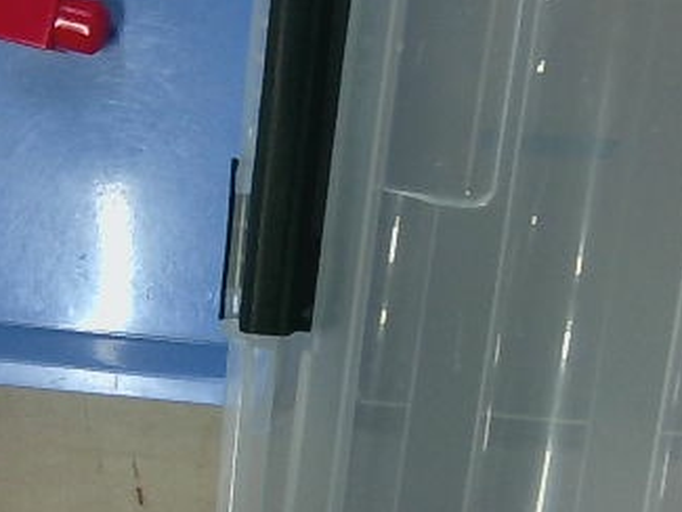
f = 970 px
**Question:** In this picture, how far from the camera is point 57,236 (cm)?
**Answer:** ~48.3 centimetres

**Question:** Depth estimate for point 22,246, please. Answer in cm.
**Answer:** ~48.4 centimetres

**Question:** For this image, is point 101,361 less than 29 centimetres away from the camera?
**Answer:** no

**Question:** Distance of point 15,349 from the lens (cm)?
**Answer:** ~47.6 centimetres

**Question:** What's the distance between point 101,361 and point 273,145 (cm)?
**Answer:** ~21.3 centimetres

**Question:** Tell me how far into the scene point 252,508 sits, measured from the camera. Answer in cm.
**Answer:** ~32.3 centimetres

